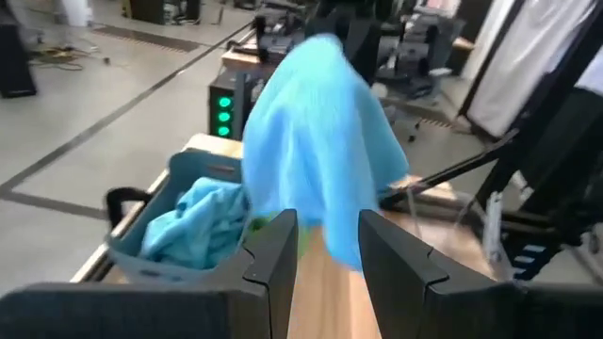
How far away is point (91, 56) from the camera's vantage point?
360.9 centimetres

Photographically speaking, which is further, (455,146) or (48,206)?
(455,146)

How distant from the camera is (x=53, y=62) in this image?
10.765ft

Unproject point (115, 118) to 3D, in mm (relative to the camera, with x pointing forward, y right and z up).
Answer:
(2585, -1605, 462)

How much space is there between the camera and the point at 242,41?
1.851m

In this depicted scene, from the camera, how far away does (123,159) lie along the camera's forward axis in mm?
2148

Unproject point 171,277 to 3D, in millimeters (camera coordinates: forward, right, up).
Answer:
(415, -181, -144)

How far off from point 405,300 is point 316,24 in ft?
0.926

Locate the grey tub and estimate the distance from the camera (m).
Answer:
(138, 236), 0.498 m

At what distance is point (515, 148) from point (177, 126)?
100.35 inches

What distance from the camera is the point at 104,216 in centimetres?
169.3

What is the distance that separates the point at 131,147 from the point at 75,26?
339.8 cm

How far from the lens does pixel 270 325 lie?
58mm

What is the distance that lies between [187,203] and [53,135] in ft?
7.880

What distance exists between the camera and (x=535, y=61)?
9.525 feet

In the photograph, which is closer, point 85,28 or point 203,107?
point 203,107

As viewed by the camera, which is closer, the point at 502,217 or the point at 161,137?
the point at 502,217

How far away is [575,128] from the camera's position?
6.660 ft
